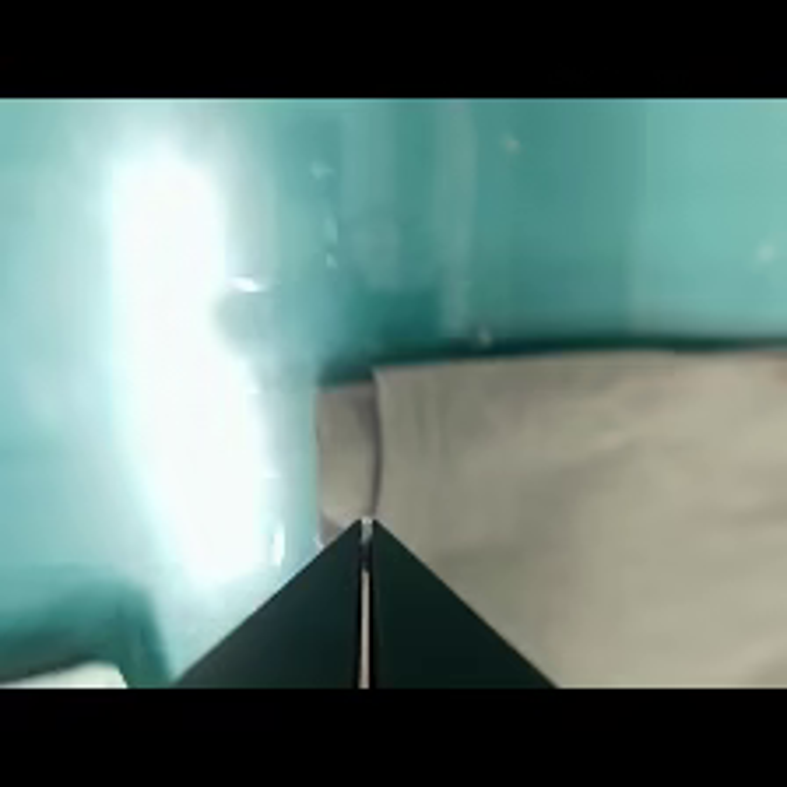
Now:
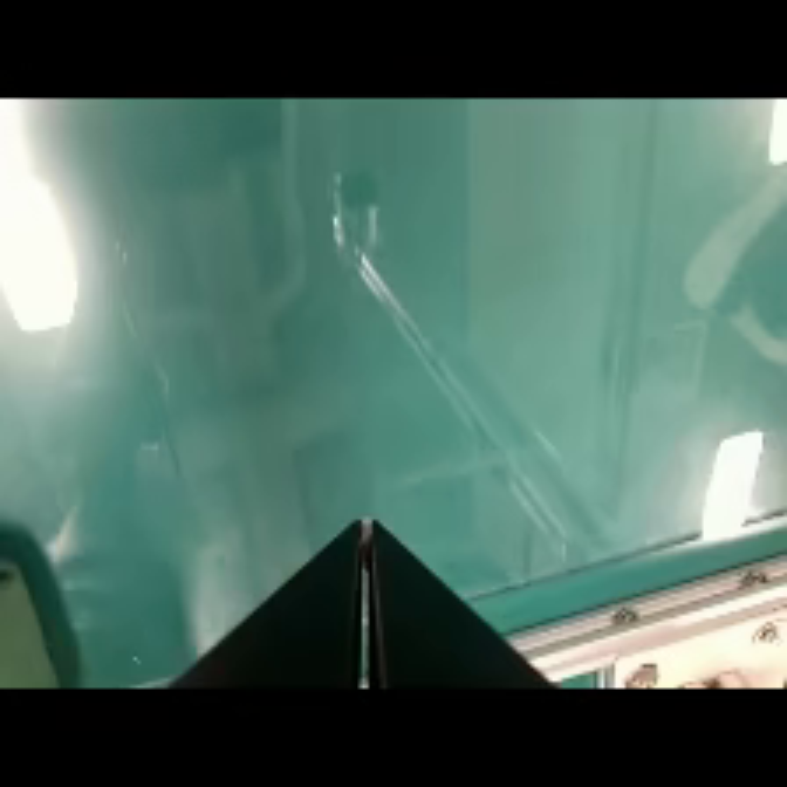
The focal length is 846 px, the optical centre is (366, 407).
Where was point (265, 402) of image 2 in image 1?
out of view
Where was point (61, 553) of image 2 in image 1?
out of view
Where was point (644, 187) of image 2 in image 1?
out of view
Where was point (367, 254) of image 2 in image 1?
out of view
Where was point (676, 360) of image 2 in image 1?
out of view
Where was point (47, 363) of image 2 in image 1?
out of view
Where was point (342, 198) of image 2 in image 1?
out of view
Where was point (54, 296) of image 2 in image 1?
out of view
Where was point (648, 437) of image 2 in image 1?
out of view
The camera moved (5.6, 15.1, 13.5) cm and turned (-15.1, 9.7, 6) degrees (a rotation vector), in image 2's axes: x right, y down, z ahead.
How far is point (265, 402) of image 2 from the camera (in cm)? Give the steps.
In image 1: out of view, so can't triangulate
Depth ≈ 30.2 cm
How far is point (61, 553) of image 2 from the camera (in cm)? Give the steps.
In image 1: out of view, so can't triangulate
Depth ≈ 31.3 cm
